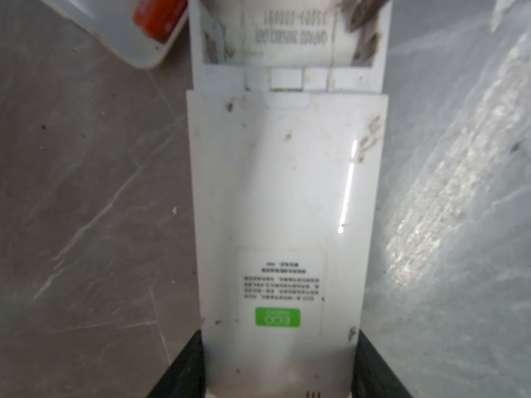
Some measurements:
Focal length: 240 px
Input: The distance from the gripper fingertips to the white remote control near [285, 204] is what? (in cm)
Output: 5.7
